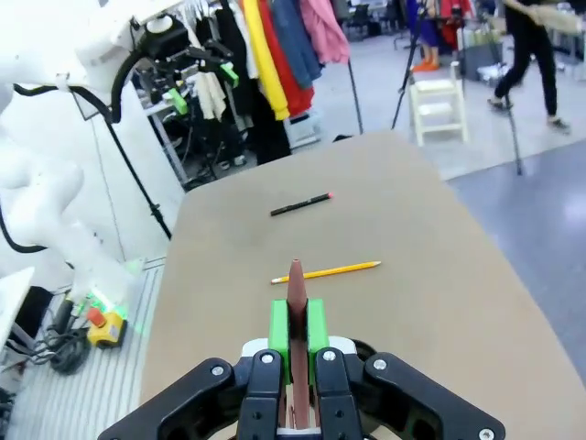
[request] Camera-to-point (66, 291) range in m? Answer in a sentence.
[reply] In camera coordinates, point (66, 291) has a depth of 0.885 metres.
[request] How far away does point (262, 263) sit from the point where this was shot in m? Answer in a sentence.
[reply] The photo places point (262, 263) at a depth of 0.595 metres.
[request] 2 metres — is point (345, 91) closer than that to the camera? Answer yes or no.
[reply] no
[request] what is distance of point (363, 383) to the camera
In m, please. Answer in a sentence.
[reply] Measured from the camera, point (363, 383) is 0.096 metres away.
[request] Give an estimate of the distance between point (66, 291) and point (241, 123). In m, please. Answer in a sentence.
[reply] The real-world distance between point (66, 291) and point (241, 123) is approximately 1.306 metres.
